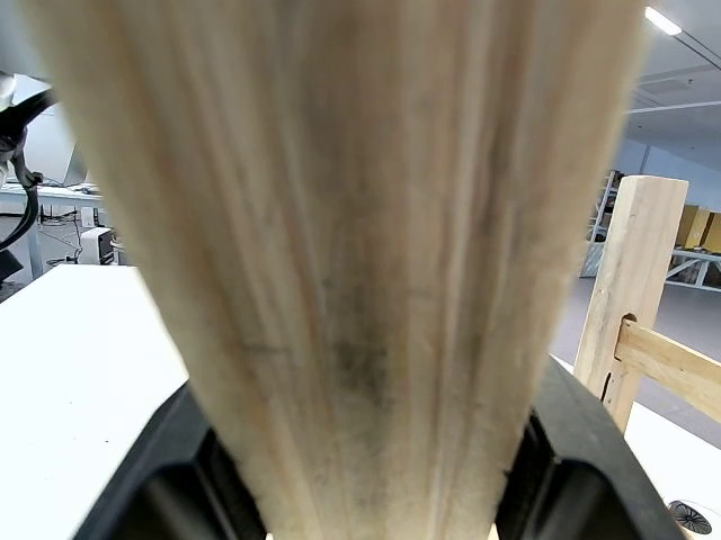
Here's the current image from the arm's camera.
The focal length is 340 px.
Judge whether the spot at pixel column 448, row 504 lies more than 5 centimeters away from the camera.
Yes.
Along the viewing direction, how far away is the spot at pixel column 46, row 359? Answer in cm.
35.7
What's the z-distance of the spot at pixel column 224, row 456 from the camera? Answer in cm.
6.5
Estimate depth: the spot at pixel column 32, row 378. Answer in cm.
32.6
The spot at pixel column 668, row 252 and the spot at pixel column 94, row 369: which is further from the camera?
spot at pixel column 94, row 369
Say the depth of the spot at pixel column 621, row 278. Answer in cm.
22.9
